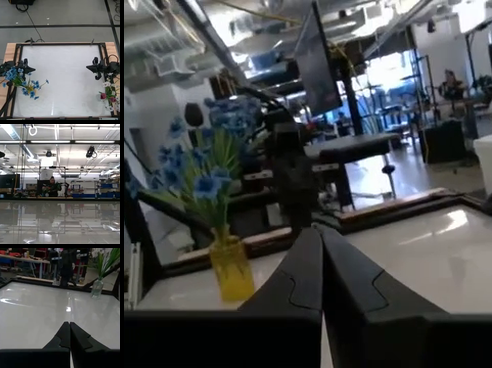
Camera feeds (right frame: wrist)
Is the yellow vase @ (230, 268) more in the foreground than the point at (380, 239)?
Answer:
yes
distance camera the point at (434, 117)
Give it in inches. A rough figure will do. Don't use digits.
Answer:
two hundred six inches
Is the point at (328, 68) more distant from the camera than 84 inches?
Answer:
no
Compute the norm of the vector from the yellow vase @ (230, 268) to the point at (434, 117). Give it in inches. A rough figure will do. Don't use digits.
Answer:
two hundred six inches
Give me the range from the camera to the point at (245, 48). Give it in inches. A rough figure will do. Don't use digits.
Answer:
two hundred eleven inches
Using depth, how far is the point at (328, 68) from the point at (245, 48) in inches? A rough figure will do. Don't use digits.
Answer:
one hundred eighty-three inches
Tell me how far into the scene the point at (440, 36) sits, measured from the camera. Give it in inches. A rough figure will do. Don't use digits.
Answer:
two hundred six inches
